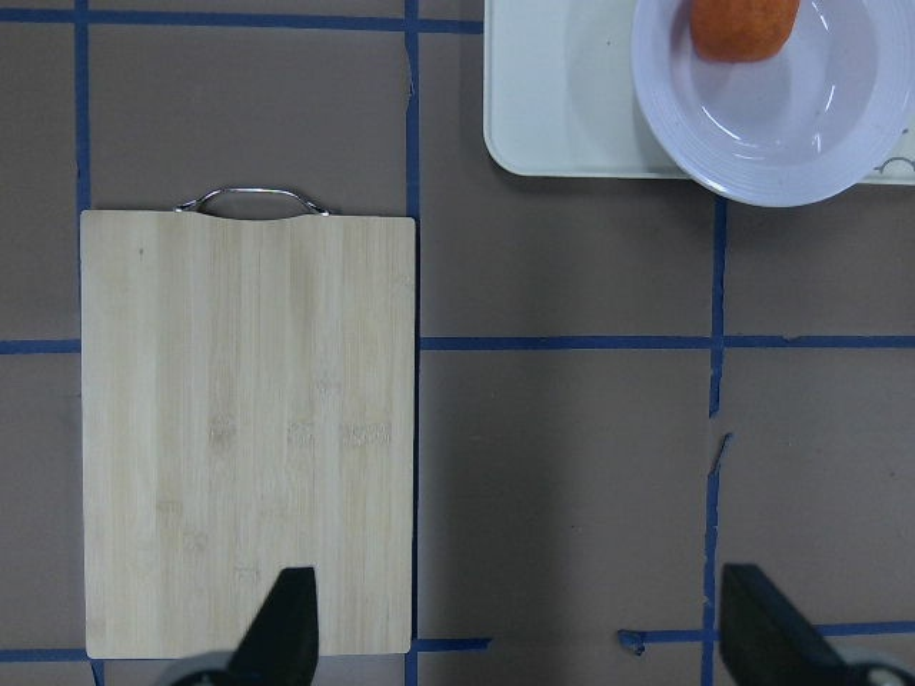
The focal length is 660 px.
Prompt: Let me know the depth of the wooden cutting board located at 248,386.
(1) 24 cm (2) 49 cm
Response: 2

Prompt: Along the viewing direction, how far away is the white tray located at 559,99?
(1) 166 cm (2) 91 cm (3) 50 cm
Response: 3

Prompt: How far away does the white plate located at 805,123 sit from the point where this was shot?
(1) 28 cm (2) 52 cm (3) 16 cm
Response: 2

